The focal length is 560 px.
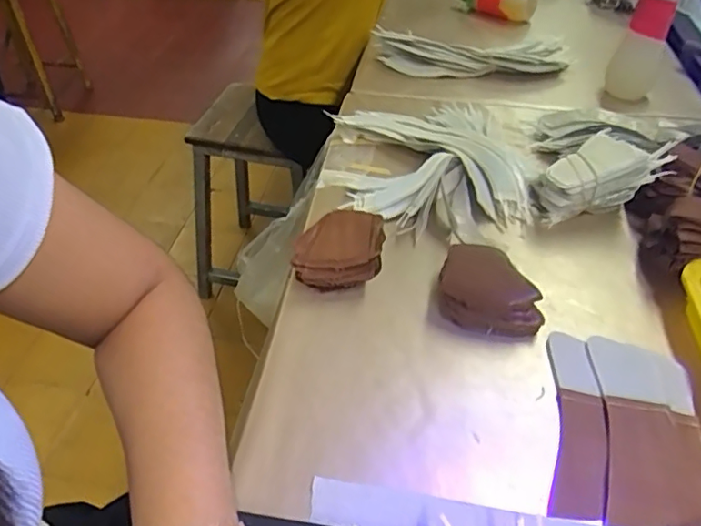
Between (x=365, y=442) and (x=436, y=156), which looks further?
(x=436, y=156)

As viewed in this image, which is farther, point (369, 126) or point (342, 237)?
point (369, 126)

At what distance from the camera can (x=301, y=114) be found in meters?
1.043

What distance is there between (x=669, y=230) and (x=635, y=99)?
0.411m

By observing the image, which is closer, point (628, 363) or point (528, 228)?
point (628, 363)

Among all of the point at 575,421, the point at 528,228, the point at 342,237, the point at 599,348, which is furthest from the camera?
the point at 528,228

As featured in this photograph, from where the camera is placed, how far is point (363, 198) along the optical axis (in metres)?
0.630

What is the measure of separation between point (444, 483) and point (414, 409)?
60 mm

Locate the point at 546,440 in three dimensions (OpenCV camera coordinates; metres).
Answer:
(0.151, 0.136, 0.436)

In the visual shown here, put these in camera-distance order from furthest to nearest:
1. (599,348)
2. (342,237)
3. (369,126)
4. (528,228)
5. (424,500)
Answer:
(369,126) > (528,228) > (342,237) > (599,348) > (424,500)

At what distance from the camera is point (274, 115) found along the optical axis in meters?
1.105

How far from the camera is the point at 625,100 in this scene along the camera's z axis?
86.1cm

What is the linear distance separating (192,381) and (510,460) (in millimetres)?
245

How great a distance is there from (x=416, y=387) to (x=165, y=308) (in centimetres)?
21.5

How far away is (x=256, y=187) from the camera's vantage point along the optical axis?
1.607 meters

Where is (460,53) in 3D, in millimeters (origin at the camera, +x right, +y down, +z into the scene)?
(172, -327, 869)

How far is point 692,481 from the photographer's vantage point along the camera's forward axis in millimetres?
409

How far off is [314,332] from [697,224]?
36.9cm

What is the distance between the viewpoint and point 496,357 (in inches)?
19.26

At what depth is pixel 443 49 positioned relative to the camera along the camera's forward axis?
2.787ft

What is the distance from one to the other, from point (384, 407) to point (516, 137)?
0.451 meters

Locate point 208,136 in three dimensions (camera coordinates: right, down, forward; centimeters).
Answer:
(-29.7, -26.3, 115.8)

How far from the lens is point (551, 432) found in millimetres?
439
